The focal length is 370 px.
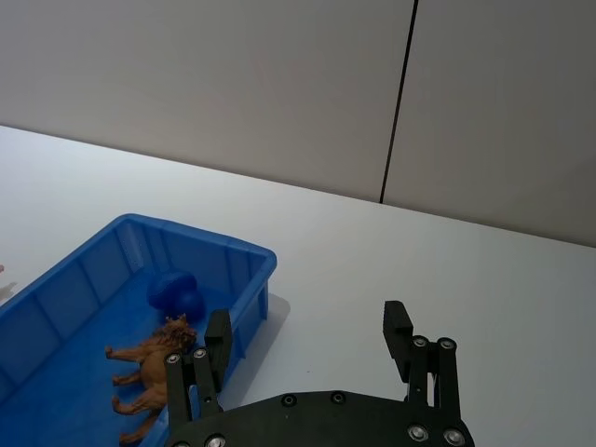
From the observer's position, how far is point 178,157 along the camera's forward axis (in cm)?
63.2

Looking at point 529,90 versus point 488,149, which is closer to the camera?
point 529,90

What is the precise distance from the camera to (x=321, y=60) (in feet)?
1.502

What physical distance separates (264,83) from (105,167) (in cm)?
31.2

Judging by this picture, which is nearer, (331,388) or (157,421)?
(157,421)

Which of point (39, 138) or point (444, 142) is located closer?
point (444, 142)

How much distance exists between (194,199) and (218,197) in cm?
3.5

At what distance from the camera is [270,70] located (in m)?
0.488

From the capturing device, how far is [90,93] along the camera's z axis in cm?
61.6

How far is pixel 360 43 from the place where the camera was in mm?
431

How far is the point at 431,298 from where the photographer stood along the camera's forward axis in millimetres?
389

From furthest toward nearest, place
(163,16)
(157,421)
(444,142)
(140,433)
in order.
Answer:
(163,16) → (444,142) → (140,433) → (157,421)

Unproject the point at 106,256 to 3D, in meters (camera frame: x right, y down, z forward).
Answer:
(-0.189, 0.032, 0.364)

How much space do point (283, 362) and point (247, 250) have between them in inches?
4.16

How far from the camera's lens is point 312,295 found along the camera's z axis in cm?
39.1

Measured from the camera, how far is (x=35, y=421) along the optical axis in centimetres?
28.4

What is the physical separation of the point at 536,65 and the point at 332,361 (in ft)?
1.206

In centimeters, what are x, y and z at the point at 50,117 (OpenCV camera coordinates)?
(-46.1, -20.0, 68.1)

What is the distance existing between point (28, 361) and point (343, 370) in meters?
0.268

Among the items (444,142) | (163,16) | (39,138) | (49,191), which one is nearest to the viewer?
(444,142)

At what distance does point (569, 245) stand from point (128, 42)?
0.667 m

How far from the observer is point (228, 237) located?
0.355 metres

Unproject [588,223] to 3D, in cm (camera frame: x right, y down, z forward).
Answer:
(36.4, 0.0, 45.3)
